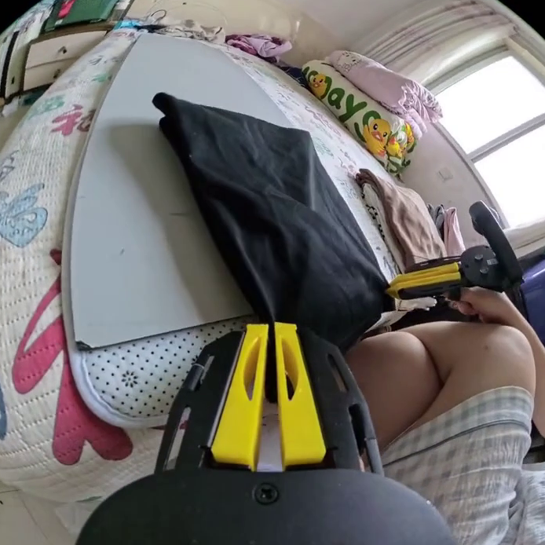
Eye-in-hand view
Which is the far one, pixel [312, 440] or pixel [434, 183]? -> pixel [434, 183]
does pixel [144, 254] exceed 0.08 meters in distance from the camera -> yes
Pick the nearer of pixel [159, 232] and pixel [359, 199]. -> pixel [159, 232]
Between pixel [177, 161] and pixel [112, 410], which is at greater depth? -> pixel [177, 161]
What is the Euclidean distance between pixel [112, 410] and pixel [359, 199] in metres? -> 0.804 meters
